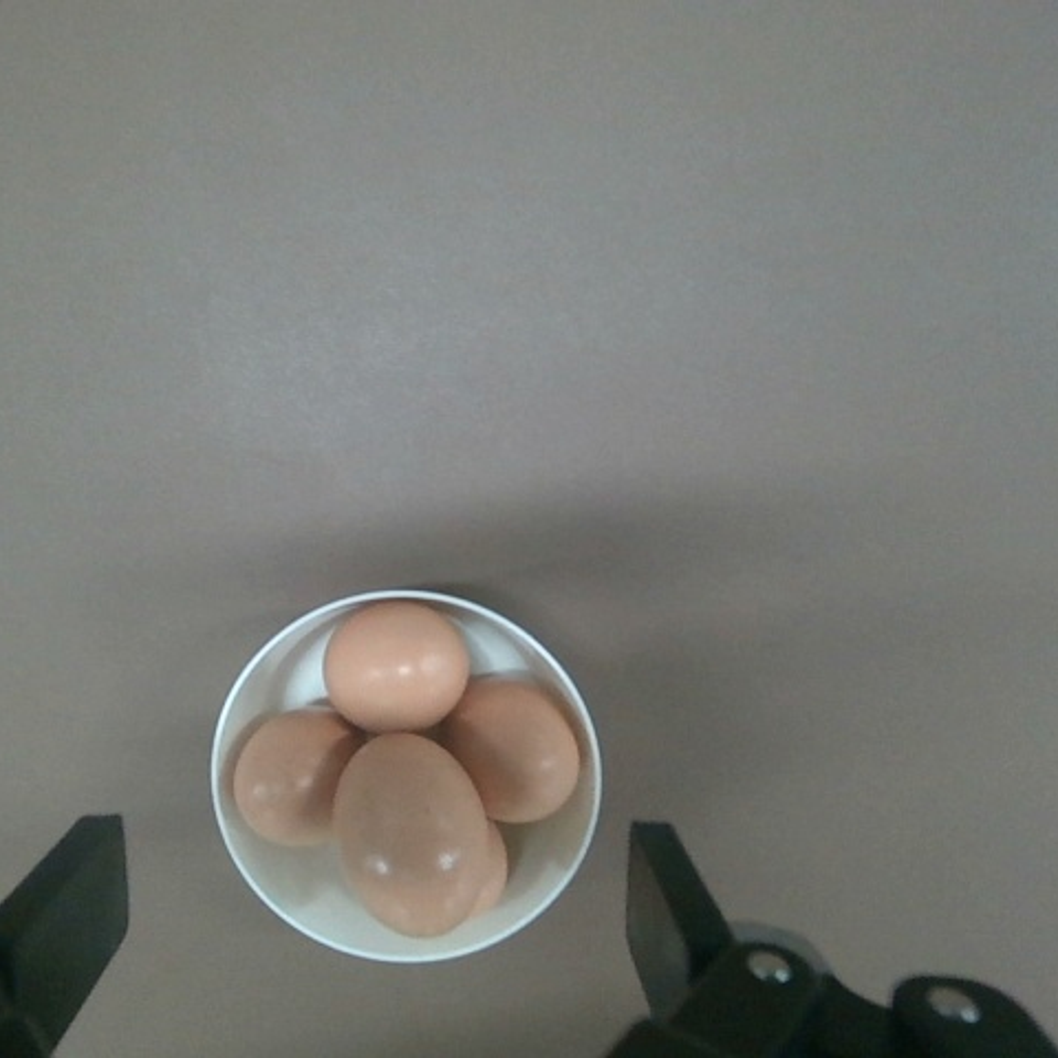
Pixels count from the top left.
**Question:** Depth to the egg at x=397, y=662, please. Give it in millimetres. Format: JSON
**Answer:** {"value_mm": 254}

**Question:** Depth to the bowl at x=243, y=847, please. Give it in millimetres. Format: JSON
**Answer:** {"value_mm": 266}

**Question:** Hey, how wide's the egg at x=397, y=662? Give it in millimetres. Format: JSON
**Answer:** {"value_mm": 44}

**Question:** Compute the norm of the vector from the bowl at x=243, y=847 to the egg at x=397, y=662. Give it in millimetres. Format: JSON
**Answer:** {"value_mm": 78}

